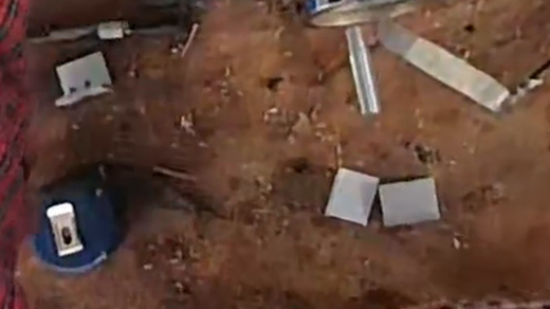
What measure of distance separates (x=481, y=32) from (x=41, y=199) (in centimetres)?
33.7

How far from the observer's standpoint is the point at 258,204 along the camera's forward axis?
24.02 inches

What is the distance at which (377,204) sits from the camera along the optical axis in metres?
0.60

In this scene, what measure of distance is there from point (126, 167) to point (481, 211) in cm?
25.9

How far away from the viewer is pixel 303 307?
0.61 m

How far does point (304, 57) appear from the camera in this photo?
0.61m

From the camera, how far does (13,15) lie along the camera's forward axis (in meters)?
0.35

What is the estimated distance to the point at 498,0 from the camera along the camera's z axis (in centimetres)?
60.4

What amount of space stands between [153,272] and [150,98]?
130mm

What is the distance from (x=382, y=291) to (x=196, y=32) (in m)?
0.23

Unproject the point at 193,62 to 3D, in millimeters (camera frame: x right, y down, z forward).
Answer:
(-61, -67, 616)

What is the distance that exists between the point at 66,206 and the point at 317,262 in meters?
0.19

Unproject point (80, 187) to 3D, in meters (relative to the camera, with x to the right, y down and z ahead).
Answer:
(-0.144, 0.025, 0.607)

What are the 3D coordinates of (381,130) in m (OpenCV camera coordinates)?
(0.076, -0.017, 0.606)

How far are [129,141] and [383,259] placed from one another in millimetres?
206

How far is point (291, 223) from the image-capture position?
1.995 ft

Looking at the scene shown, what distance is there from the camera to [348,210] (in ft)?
1.95

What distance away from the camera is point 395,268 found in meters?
0.60
